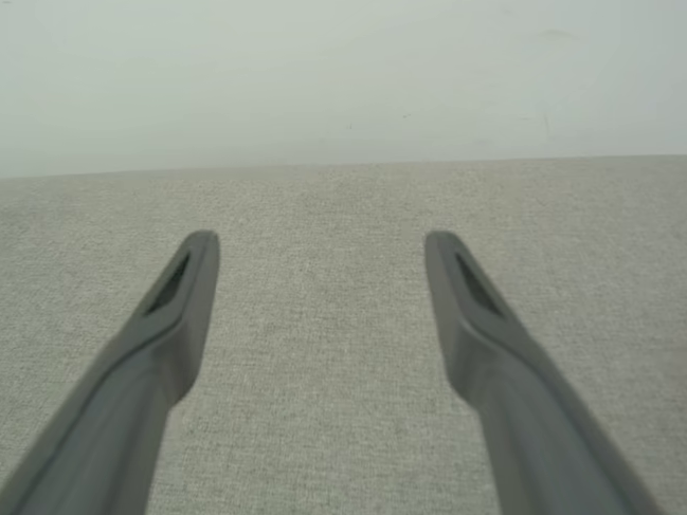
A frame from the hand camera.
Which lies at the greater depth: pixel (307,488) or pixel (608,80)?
pixel (608,80)

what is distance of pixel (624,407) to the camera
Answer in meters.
0.259m

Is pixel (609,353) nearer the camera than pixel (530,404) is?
nope

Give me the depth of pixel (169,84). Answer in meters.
0.640m

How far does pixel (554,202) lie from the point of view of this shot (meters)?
0.408m

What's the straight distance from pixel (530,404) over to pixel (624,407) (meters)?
0.224m

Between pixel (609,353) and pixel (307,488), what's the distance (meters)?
0.173m

